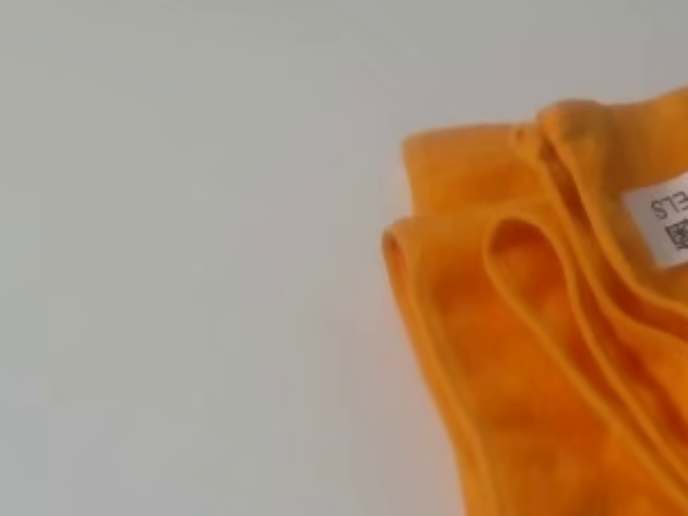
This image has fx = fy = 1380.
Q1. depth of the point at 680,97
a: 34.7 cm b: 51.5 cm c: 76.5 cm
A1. b

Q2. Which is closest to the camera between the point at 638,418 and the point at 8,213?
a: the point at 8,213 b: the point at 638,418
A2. b

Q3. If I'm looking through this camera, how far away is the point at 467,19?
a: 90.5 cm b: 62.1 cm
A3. b

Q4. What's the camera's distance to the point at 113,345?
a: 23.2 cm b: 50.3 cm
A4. b

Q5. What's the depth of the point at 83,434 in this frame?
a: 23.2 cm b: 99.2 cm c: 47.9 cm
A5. c

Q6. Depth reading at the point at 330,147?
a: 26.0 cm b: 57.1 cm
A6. b

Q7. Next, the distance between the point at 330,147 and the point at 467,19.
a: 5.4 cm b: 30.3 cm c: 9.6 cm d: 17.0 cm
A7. c

